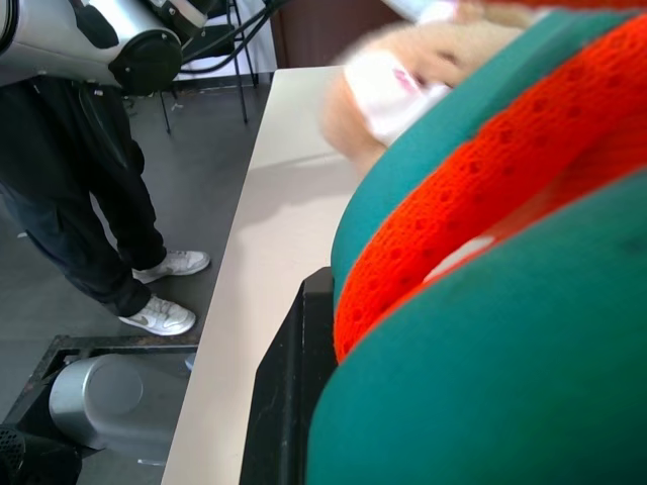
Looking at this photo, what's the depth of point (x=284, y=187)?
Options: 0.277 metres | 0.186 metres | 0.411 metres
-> 0.411 metres
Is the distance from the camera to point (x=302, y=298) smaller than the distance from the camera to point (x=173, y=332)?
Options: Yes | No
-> Yes
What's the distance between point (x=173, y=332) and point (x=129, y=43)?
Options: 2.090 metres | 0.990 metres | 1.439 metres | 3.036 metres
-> 0.990 metres
